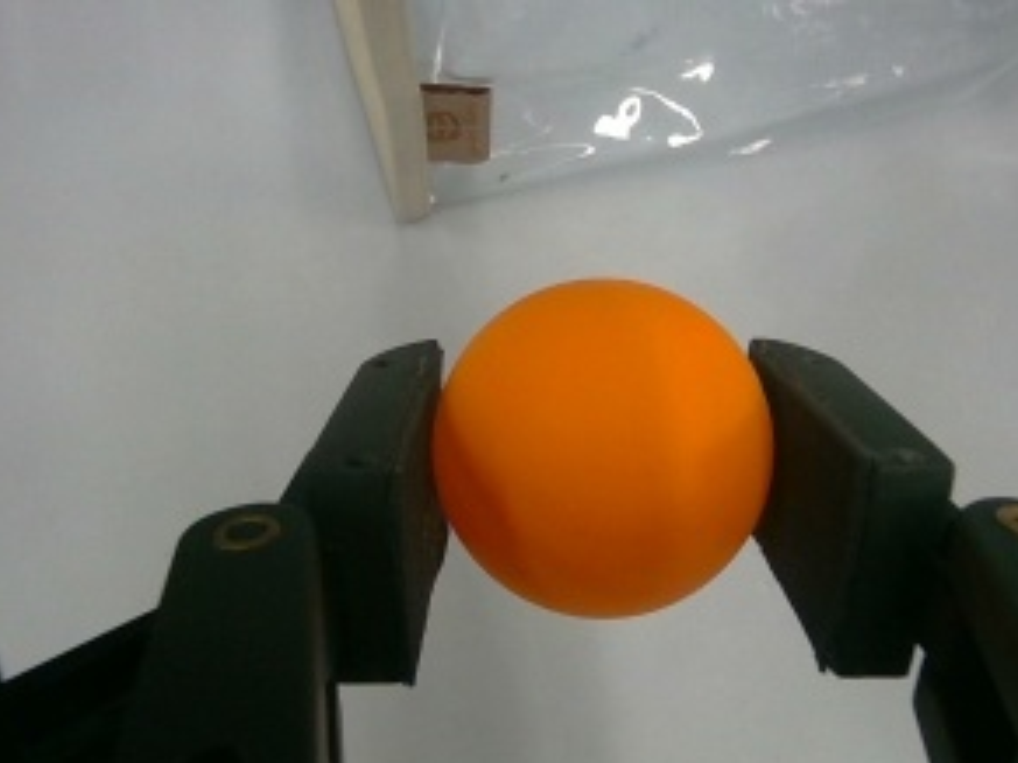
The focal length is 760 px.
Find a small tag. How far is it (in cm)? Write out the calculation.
Location: (456, 103)
Endpoints: (428, 124), (488, 124)
Apparent size = 488 - 428 = 60 px
Physical size ≈ 1.6 cm
Depth = focal length · physical size / apparent size = 760 · 1.6 / 60 = 20.3 cm
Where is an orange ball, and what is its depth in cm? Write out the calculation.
Location: (599, 421)
Endpoints: (603, 281), (603, 614)
Apparent size = 614 - 281 = 333 px
Physical size ≈ 4.2 cm
Depth = focal length · physical size / apparent size = 760 · 4.2 / 333 = 9.6 cm
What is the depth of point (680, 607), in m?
0.23
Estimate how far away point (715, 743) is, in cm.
22.1
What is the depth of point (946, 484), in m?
0.07
